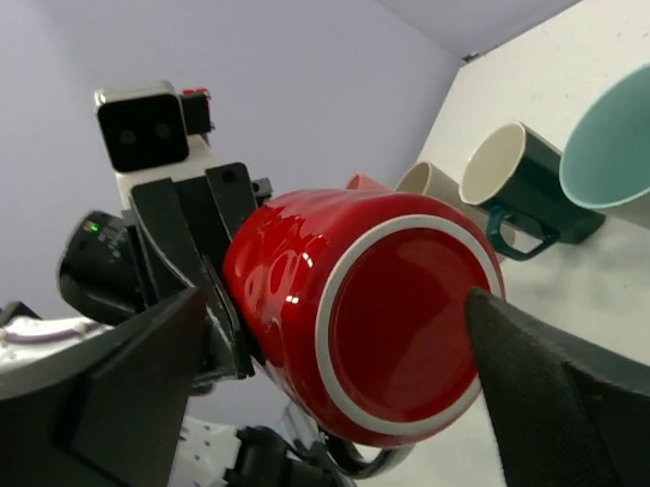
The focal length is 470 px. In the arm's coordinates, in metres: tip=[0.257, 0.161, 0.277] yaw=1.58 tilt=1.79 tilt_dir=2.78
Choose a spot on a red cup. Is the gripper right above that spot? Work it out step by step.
Red cup: at (350, 282)
Going straight down, the gripper lands at: (333, 284)
Error right in the image ≈ 0.012 m
Error up in the image ≈ -0.017 m
Image right, in the arm's axes = (cos(yaw), sin(yaw)) = (cos(1.58), sin(1.58)) = (-0.009, 1.000)
Image up, in the arm's axes = (-sin(yaw), cos(yaw)) = (-1.000, -0.009)
Move = error right × image right + error up × image up = 0.012 × (-0.009, 1.000) + (-0.017) × (-1.000, -0.009) = (0.017, 0.012) m
Target = tip + move = (0.257, 0.161) + (0.017, 0.012) = (0.274, 0.173) m
Distance to move = √(0.017² + 0.012²) = 0.021 m
Lined up (within 0.02 m)? 0.021 ≥ 0.02, so no
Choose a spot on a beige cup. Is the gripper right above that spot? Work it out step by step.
Beige cup: at (432, 177)
Going straight down, the gripper lands at: (333, 284)
Error right in the image ≈ -0.020 m (measured parallel to the ground, though from here the point appears right of the landing spot)
Error up in the image ≈ 0.328 m
Image right, in the arm's axes = (cos(yaw), sin(yaw)) = (cos(1.58), sin(1.58)) = (-0.009, 1.000)
Image up, in the arm's axes = (-sin(yaw), cos(yaw)) = (-1.000, -0.009)
Move = error right × image right + error up × image up = -0.020 × (-0.009, 1.000) + 0.328 × (-1.000, -0.009) = (-0.328, -0.023) m
Target = tip + move = (0.257, 0.161) + (-0.328, -0.023) = (-0.071, 0.138) m
Distance to move = √((-0.328)² + (-0.023)²) = 0.329 m
Lined up (within 0.02 m)? 0.329 ≥ 0.02, so no
